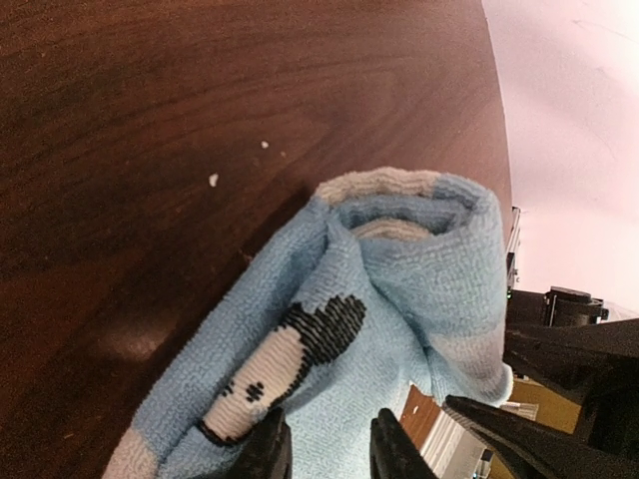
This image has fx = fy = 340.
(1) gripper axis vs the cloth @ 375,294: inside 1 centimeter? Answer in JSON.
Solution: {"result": false}
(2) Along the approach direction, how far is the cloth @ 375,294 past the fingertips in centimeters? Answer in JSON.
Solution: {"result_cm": 3.2}
